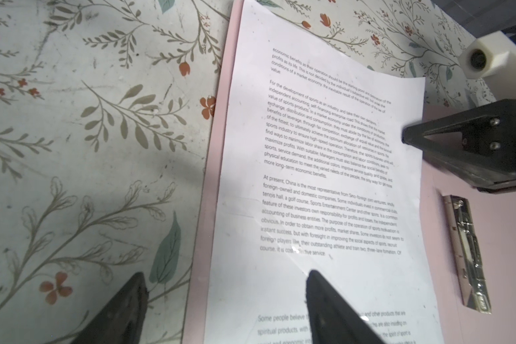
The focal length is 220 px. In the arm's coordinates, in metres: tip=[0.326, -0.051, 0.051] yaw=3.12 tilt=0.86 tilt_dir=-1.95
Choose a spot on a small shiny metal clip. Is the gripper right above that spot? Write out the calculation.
Small shiny metal clip: at (474, 288)
Where the gripper would land: (198, 272)
Error right in the image: about 0.260 m
Error up in the image: about -0.025 m
Image right, in the arm's axes = (cos(yaw), sin(yaw)) = (cos(3.12), sin(3.12)) = (-1.000, 0.022)
Image up, in the arm's axes = (-sin(yaw), cos(yaw)) = (-0.022, -1.000)
Move = error right * image right + error up * image up = 0.260 * (-1.000, 0.022) + (-0.025) * (-0.022, -1.000) = (-0.259, 0.031) m
New position = tip + move = (0.326, -0.051) + (-0.259, 0.031) = (0.067, -0.020) m
Distance to move = sqrt((-0.259)^2 + 0.031^2) = 0.261 m
Lined up (within 0.02 m)? 0.261 >= 0.02, so no
